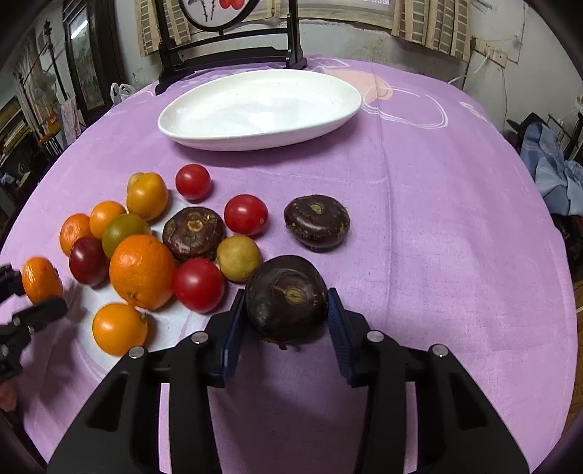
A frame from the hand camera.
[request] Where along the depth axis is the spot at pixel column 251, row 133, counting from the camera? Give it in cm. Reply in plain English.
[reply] The camera sees the spot at pixel column 251, row 133 at a depth of 16 cm.
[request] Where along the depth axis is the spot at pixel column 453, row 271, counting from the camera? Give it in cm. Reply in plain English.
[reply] The camera sees the spot at pixel column 453, row 271 at a depth of 12 cm.
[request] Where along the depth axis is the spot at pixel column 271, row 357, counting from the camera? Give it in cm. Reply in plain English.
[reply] The camera sees the spot at pixel column 271, row 357 at a depth of 11 cm.
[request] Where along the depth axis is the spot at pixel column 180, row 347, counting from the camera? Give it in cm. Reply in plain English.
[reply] The camera sees the spot at pixel column 180, row 347 at a depth of 7 cm.
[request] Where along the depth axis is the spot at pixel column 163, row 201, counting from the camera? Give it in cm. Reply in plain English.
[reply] The camera sees the spot at pixel column 163, row 201 at a depth of 16 cm.
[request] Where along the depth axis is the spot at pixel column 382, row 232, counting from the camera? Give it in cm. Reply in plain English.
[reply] The camera sees the spot at pixel column 382, row 232 at a depth of 15 cm.
